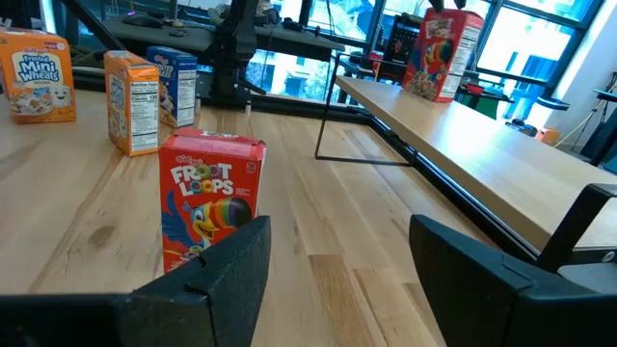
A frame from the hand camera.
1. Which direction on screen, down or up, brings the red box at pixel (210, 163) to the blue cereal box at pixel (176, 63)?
up
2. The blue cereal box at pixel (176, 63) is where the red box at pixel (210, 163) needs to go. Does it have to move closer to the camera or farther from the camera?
farther
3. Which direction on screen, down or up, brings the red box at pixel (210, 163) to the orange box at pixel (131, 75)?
up
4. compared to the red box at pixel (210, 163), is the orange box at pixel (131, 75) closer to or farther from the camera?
farther
